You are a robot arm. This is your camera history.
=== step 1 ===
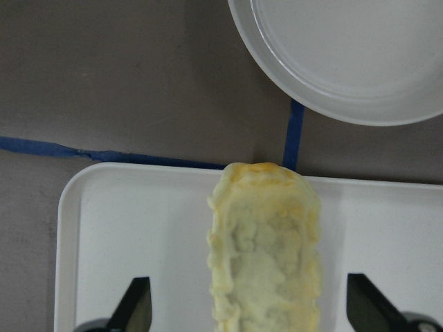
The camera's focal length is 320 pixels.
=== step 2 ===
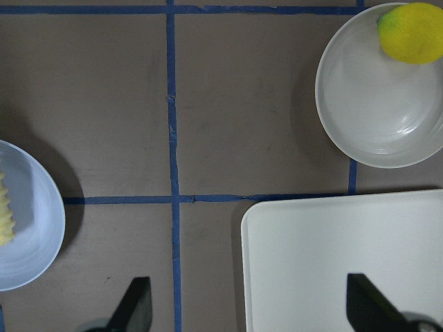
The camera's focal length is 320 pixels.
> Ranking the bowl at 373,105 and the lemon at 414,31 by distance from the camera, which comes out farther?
bowl
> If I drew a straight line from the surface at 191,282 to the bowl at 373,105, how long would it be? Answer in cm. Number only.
34
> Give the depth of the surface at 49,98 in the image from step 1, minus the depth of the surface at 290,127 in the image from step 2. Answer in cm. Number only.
-20
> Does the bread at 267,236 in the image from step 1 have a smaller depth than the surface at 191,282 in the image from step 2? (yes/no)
yes
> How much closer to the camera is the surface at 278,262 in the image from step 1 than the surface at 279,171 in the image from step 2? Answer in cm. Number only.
24
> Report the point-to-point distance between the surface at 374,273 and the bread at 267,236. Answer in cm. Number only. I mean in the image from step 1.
10
